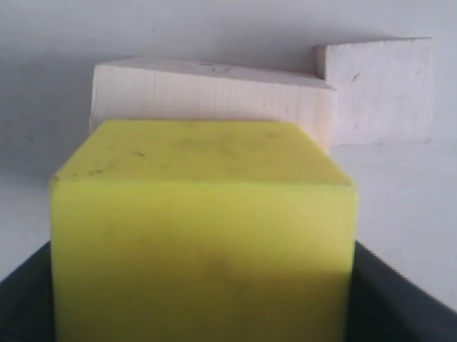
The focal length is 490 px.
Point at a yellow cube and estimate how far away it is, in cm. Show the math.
Position in the image: (204, 235)
Edge pixels: (52, 256), (352, 256)
Size in pixels = 352 − 52 = 300 px
Actual size ≈ 6.0 cm
Distance from the camera = focal length × actual size ÷ size in pixels = 490 × 6.0 ÷ 300 = 9.8 cm
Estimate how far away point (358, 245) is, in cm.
10.8
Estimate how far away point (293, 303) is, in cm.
9.9
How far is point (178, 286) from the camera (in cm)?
9.8
